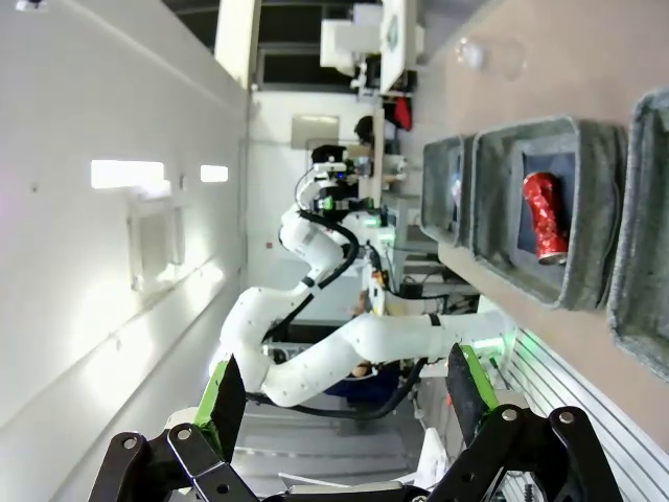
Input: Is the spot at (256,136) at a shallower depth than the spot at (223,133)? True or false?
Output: false
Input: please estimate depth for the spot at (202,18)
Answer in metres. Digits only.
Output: 4.90
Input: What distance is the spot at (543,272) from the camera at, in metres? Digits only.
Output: 0.51
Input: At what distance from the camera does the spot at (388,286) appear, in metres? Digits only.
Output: 2.51
